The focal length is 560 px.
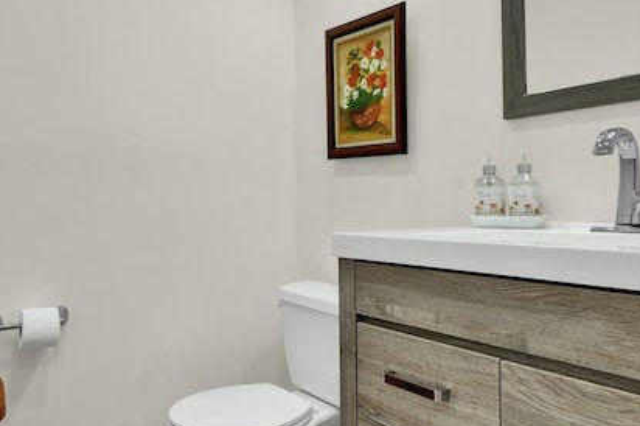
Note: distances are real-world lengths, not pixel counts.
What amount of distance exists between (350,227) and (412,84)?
557 millimetres

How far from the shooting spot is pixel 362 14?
2036mm

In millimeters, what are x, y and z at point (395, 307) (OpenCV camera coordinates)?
(157, 200, 1225)

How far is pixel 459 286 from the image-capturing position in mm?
1100

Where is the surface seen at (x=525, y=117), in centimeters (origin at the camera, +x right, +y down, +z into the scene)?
(55, -26, 158)

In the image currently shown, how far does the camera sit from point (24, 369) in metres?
1.69

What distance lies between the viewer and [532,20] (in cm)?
157

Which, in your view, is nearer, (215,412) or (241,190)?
(215,412)

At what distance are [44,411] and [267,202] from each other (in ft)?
3.58

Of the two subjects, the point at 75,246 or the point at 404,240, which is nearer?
the point at 404,240

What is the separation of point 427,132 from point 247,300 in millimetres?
943

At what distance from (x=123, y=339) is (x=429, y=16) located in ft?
4.85

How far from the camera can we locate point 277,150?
7.50ft

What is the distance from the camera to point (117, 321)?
6.17ft

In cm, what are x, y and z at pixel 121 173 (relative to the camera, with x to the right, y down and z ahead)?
(-69, -14, 188)

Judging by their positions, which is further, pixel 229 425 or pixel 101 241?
pixel 101 241

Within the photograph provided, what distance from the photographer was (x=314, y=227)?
2264 millimetres

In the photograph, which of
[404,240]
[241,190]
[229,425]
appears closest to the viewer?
[404,240]

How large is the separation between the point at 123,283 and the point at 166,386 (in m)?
0.42

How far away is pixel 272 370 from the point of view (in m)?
2.29

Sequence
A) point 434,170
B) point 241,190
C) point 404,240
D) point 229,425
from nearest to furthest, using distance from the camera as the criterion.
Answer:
point 404,240
point 229,425
point 434,170
point 241,190

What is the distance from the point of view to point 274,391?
71.8 inches

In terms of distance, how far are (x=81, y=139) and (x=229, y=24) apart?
743 mm
